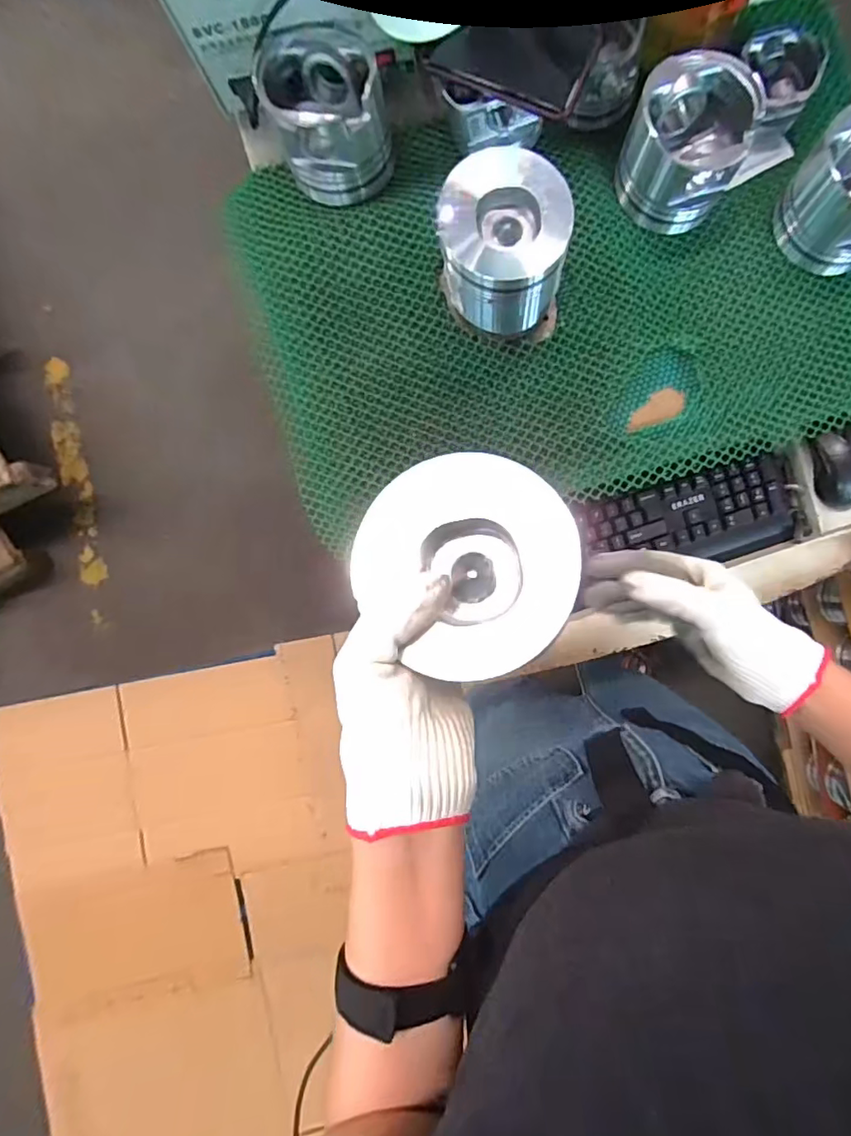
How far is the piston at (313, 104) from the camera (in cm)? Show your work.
Opposite edges: (304, 24), (346, 207)
Physical size ≈ 18.7 cm
Apparent size = √((346 − 304)² + (207 − 24)²) = 188 px
Focal length ≈ 560 px
Distance = focal length × physical size / apparent size = 560 × 18.7 / 188 = 55.7 cm
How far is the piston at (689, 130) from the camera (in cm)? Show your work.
Opposite edges: (720, 51), (654, 233)
Physical size ≈ 18.8 cm
Apparent size = √((720 − 654)² + (233 − 51)²) = 194 px
Distance = focal length × physical size / apparent size = 560 × 18.8 / 194 = 54.3 cm
